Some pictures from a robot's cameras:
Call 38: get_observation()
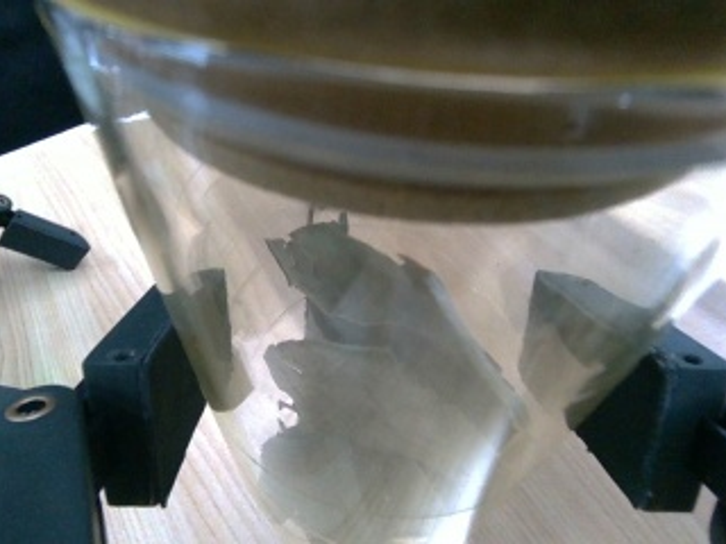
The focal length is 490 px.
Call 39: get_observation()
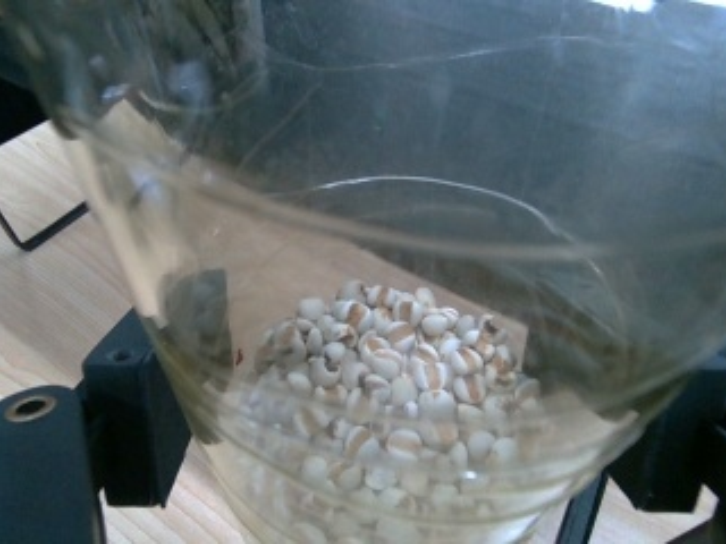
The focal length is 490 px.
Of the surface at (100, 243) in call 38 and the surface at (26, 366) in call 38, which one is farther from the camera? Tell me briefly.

The more distant is the surface at (100, 243) in call 38.

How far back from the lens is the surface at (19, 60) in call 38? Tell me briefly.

90.2cm.

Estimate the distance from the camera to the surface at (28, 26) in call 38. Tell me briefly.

The surface at (28, 26) in call 38 sits about 87.8cm away.

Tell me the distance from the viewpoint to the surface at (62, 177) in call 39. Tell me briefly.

47.3cm or so.

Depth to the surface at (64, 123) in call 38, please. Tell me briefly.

I'd say 102.8cm.

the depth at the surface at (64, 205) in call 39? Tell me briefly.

The camera is 44.7cm from the surface at (64, 205) in call 39.

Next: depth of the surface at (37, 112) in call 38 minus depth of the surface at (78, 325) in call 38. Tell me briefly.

Looks like 72.5cm.

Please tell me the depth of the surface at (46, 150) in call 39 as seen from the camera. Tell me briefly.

It's roughly 49.9cm from the lens.

